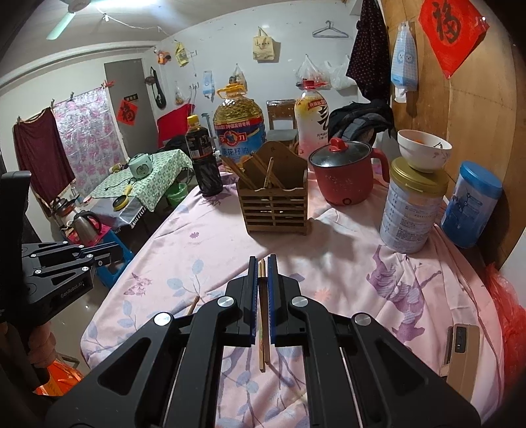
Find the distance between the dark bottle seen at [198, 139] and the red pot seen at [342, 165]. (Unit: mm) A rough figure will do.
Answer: Roughly 409 millimetres.
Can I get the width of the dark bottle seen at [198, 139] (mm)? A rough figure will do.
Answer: Roughly 70 millimetres.
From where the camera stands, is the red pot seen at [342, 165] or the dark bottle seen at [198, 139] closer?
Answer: The red pot.
